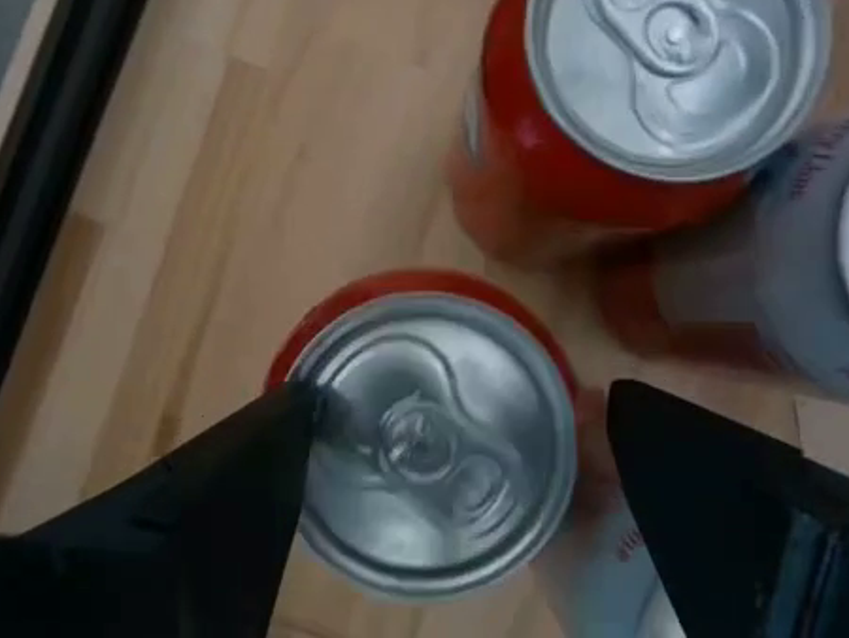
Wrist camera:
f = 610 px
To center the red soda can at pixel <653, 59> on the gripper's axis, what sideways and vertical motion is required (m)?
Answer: Shift 0.035 metres to the right and 0.059 metres up.
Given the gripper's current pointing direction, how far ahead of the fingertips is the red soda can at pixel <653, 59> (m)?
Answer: 0.019 metres more.
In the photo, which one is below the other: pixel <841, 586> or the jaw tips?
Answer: In the photo, pixel <841, 586> is below the jaw tips.
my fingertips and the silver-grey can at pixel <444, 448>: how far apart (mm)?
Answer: My estimate: 7 millimetres.
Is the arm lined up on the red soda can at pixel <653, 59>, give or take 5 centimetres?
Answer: Nope
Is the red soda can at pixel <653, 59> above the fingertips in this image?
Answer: Yep.
